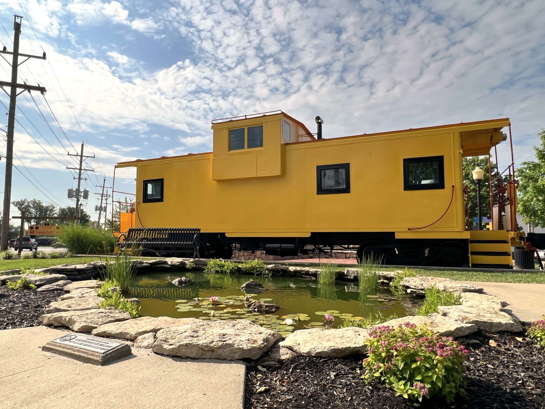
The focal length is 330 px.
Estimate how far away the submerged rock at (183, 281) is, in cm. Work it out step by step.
Edges: (172, 283), (190, 279)
True span ≈ 33.7 cm
Span in the image = √((190 − 172)² + (283 − 279)²) = 18 px
Depth = focal length × true span / span in the image = 330 × 33.7 / 18 = 617.8 cm
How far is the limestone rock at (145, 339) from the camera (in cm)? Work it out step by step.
Edges: (134, 340), (155, 340)
True span ≈ 15.2 cm
Span in the image = 155 − 134 = 21 px
Depth = focal length × true span / span in the image = 330 × 15.2 / 21 = 238.9 cm
